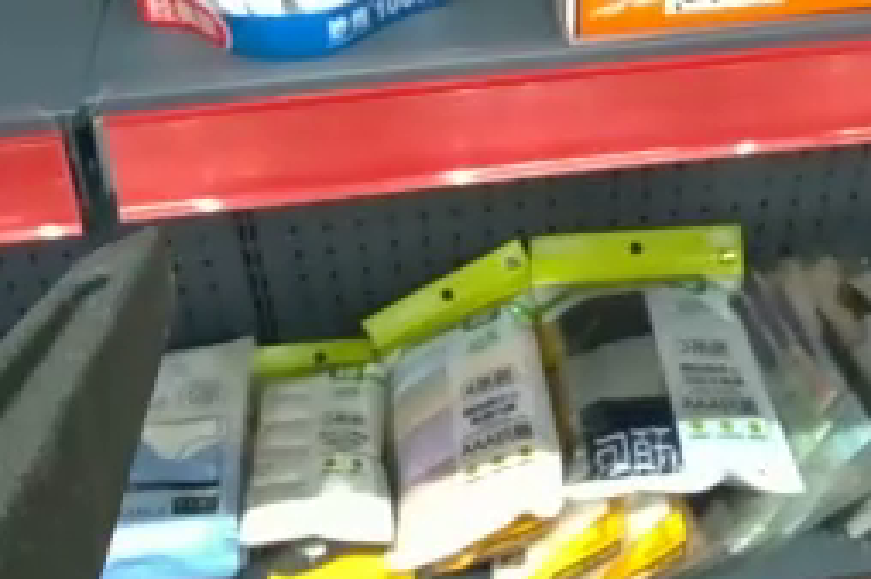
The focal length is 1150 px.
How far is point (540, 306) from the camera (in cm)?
80.4
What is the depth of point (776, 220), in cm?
92.6
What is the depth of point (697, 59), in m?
0.431
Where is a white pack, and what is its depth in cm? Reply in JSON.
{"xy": [320, 495], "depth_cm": 74.1}
